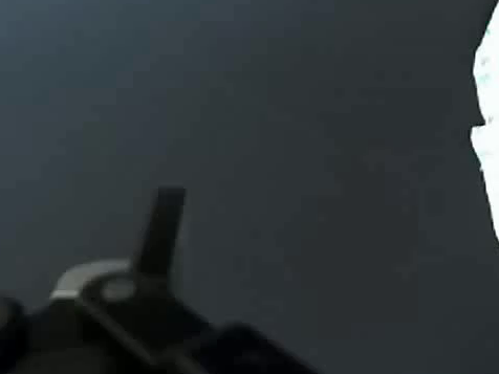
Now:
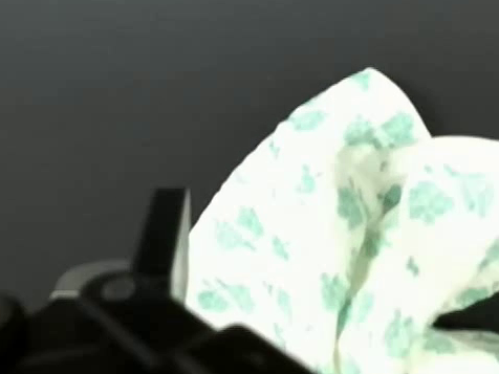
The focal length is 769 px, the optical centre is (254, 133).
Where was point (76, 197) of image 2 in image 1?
[401, 30]
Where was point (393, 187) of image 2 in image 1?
out of view
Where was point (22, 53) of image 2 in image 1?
out of view
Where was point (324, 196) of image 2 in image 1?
out of view
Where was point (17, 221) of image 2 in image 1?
[363, 59]
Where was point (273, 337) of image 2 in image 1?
out of view
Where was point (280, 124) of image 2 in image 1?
out of view
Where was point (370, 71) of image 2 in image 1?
out of view
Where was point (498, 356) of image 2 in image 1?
out of view
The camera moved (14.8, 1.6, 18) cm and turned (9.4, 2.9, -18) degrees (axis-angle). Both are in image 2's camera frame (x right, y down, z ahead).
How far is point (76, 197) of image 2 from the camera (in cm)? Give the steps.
Same point in image 1: (401, 30)
Lens distortion: small
Without the rotation = (401, 30) rotated by (-9.4, -2.9, 18) degrees = (366, 199)
Parallax in x = 366 - 76 = 290 px
Pixels from centre = 366 - 254 = 112 px
Depth = (focal length * move right - pixels from centre * move ahead) / parallax = (769 * 14.8 - 112 * 18) / 290 = (11381.2 - 2016) / 290 = 9365.2 / 290 = 32.3 cm
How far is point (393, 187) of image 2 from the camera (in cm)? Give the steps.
Same point in image 1: out of view, so can't triangulate
Depth by eye: about 28.4 cm
